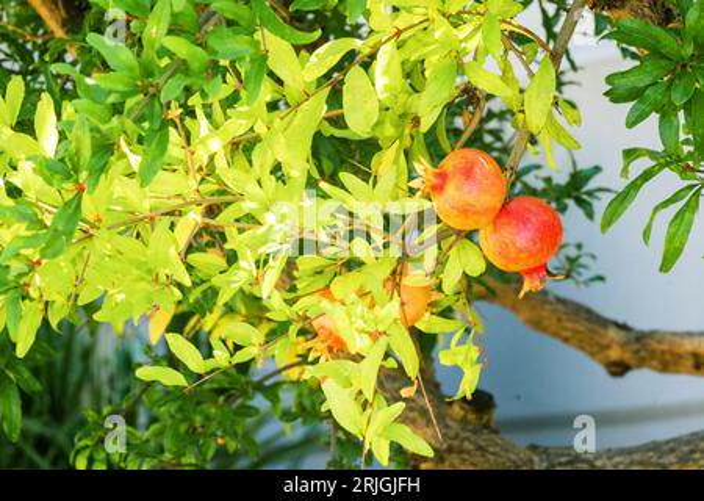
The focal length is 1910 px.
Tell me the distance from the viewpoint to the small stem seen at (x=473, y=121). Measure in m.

1.57 metres

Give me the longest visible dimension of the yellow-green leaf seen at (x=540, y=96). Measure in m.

0.06 metres

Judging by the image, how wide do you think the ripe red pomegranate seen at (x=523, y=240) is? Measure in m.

0.06 metres

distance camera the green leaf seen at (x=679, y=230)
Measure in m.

1.63 metres

